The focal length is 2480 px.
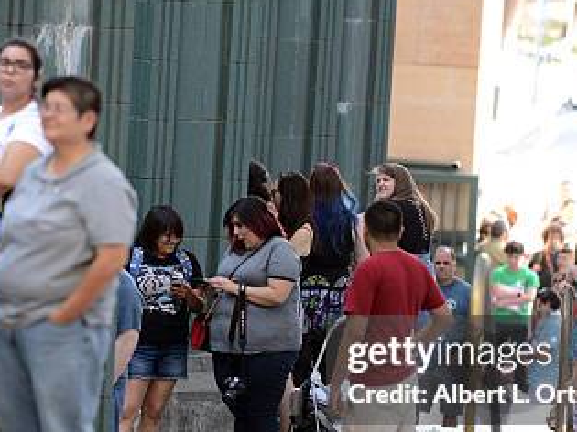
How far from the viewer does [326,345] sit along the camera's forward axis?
46.8 ft

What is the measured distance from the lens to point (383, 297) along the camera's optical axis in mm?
12824

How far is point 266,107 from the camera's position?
706 inches

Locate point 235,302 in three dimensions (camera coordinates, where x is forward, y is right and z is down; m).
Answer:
(13.71, -0.29, 0.48)

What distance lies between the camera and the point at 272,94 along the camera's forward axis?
18004 mm

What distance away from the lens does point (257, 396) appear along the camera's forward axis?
13.9 m

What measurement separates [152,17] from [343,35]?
9.74 ft

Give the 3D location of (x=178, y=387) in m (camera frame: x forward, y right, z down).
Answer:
(15.97, -0.71, 1.11)

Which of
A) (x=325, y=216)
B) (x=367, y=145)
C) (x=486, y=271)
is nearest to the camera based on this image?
(x=486, y=271)

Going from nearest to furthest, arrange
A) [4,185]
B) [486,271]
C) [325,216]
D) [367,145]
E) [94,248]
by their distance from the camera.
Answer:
[94,248], [4,185], [486,271], [325,216], [367,145]

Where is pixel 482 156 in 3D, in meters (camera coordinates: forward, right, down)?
(36.57, 2.86, -0.88)

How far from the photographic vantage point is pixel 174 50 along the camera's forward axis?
53.8 ft

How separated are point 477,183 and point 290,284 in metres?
13.9

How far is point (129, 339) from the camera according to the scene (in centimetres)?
1311

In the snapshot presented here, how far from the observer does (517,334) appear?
51.3ft

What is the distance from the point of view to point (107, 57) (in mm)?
13113

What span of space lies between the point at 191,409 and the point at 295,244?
5.10 ft

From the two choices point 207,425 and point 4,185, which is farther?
point 207,425

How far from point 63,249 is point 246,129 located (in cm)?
896

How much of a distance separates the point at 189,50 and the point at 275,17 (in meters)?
1.29

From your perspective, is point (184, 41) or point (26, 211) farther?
point (184, 41)

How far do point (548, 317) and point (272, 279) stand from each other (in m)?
3.76

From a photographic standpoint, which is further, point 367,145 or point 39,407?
point 367,145
